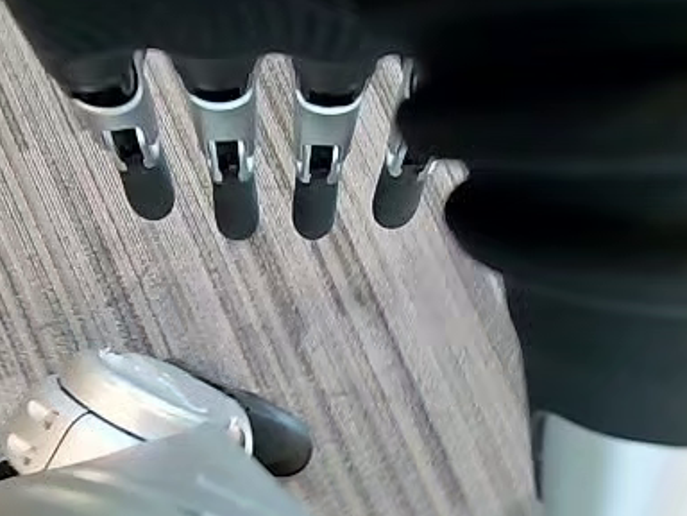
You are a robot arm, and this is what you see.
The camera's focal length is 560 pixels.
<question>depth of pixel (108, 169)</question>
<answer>Pixel (108, 169) sits about 57.3 centimetres away.</answer>
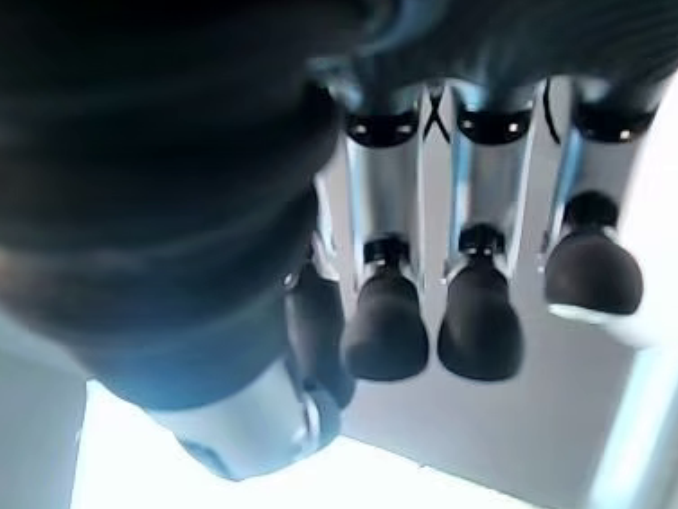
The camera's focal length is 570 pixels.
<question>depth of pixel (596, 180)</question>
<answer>Pixel (596, 180) sits about 12.7 centimetres away.</answer>
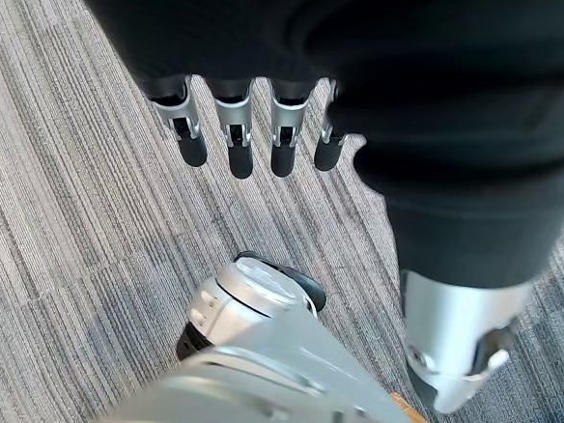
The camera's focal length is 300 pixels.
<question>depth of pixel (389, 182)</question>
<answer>Pixel (389, 182) sits about 6.6 centimetres away.</answer>
